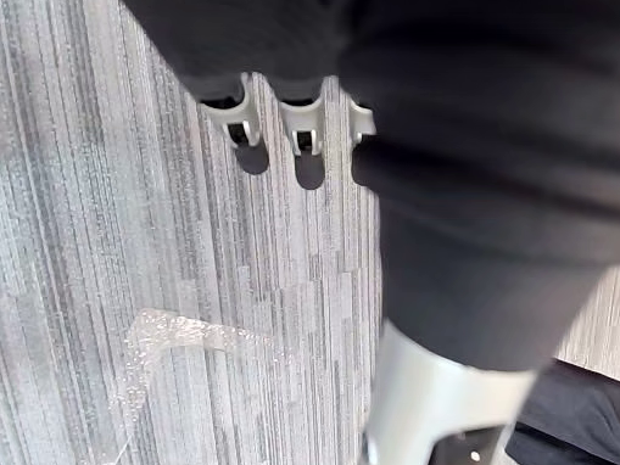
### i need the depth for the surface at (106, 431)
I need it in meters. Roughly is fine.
0.62

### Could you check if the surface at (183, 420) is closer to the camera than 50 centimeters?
no

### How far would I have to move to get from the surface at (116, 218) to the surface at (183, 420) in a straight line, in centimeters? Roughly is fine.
38

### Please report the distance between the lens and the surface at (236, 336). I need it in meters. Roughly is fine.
0.72

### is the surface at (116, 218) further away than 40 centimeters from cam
yes

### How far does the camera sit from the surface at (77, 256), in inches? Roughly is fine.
22

